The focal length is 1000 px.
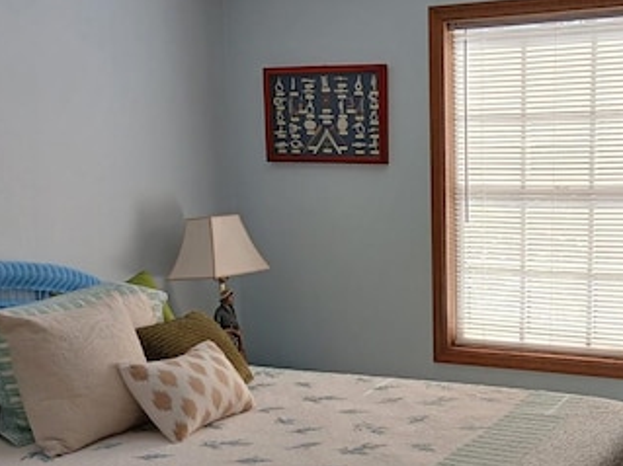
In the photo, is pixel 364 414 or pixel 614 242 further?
pixel 614 242

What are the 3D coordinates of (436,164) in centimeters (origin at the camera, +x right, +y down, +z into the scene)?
(52, -28, 413)

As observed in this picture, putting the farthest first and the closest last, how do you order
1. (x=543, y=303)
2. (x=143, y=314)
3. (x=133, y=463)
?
(x=543, y=303)
(x=143, y=314)
(x=133, y=463)

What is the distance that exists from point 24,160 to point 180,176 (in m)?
0.84

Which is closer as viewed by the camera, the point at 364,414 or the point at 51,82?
the point at 364,414

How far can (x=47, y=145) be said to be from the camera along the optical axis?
149 inches

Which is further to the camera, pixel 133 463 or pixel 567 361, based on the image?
pixel 567 361

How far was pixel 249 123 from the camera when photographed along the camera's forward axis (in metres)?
4.61

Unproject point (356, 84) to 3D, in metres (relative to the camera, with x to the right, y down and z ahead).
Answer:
(0.19, -0.62, 4.29)

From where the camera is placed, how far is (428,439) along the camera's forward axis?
9.00ft

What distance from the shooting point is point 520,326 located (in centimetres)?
408

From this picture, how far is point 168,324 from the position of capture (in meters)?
3.33

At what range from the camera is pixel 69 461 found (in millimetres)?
2738

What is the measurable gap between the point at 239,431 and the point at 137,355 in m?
0.41

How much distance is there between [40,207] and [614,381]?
7.42 ft

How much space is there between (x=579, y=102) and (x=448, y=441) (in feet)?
5.62

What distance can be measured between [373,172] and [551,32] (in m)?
0.94

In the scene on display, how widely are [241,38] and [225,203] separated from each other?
0.74 meters

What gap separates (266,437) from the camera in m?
2.86

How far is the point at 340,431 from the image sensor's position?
9.44ft

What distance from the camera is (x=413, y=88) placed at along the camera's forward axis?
4162 mm

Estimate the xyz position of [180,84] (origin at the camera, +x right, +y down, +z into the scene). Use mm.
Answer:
(-546, -623, 4398)

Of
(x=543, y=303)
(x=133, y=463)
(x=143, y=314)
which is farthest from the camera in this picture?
(x=543, y=303)
